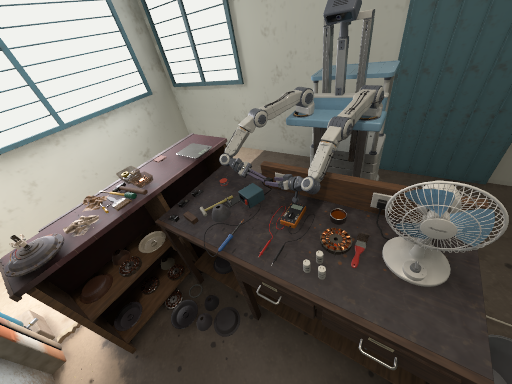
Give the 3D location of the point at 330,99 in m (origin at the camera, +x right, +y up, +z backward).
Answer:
(0.456, 0.566, -1.306)

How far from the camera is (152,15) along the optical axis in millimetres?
2792

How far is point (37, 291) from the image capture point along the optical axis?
889 mm

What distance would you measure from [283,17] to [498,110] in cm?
193.2

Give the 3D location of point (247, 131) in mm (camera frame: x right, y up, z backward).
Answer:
(-46, 328, -1156)

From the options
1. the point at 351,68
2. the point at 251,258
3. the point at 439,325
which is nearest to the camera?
the point at 439,325

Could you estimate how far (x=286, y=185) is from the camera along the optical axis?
99.4 centimetres

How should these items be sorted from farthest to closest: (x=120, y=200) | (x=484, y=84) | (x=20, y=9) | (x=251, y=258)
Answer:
(x=20, y=9) → (x=484, y=84) → (x=120, y=200) → (x=251, y=258)

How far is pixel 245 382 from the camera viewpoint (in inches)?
45.76

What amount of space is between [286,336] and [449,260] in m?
0.962

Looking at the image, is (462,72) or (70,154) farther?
(70,154)

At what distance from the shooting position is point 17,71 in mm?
2085

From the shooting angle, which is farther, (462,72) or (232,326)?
(462,72)

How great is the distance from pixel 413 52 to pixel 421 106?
0.440 meters

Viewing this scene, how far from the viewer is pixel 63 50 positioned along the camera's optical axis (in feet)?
7.603

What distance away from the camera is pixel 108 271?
1332 millimetres

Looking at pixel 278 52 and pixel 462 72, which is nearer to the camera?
pixel 462 72

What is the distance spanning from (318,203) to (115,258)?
50.59 inches

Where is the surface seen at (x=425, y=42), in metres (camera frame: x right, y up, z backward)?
(1.270, 1.120, -1.598)

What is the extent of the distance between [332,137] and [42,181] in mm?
3134

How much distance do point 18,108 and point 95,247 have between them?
2.010 metres

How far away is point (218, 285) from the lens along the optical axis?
64.16 inches

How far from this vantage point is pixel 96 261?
133.5 centimetres
